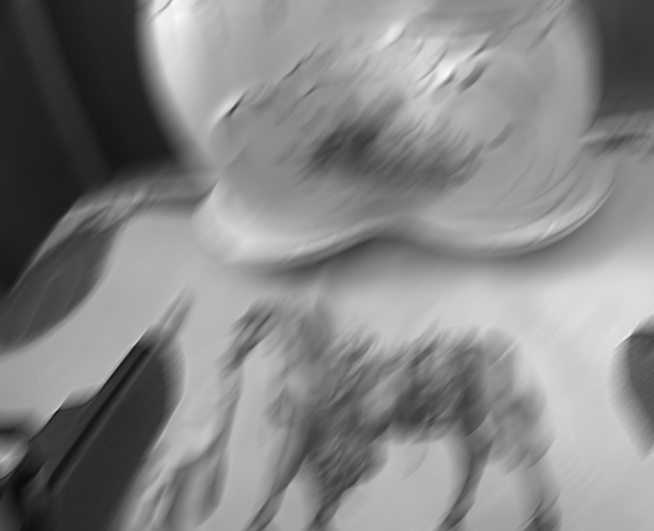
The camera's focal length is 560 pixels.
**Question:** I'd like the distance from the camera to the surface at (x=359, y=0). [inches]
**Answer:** roughly 6.9 in

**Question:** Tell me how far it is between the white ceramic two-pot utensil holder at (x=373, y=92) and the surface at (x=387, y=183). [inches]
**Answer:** roughly 1.7 in

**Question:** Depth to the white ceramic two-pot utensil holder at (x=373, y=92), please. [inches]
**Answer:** roughly 7.3 in

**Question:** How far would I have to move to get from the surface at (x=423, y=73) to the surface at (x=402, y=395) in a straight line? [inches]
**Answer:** roughly 4.3 in

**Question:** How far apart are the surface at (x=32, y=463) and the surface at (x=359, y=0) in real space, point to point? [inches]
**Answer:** roughly 6.7 in

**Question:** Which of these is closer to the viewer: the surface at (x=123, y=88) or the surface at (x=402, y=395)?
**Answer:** the surface at (x=402, y=395)

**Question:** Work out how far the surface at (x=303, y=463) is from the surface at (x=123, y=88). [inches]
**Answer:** roughly 20.5 in

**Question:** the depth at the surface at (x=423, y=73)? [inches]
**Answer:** roughly 6.8 in

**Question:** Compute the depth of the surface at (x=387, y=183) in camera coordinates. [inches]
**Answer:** roughly 8.5 in

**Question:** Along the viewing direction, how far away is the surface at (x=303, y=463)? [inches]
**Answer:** roughly 7.0 in

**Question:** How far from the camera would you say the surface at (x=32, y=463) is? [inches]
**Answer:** roughly 3.0 in

